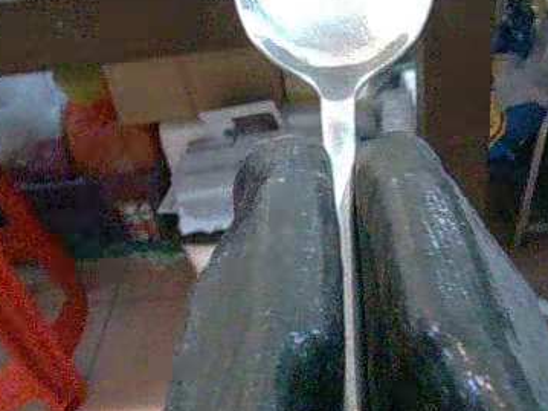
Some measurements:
More than 500 millimeters between the camera and the spot at (486, 141)?
=> yep
More than 2000 millimeters between the camera and the spot at (101, 368)?
=> nope
More than 3000 millimeters between the camera and the spot at (159, 152)?
=> nope
More than 3000 millimeters between the camera and the spot at (261, 87)?
=> nope
More than 2000 millimeters between the camera and the spot at (124, 156)?
=> nope
More than 2300 millimeters between the camera and the spot at (156, 109)?
=> nope
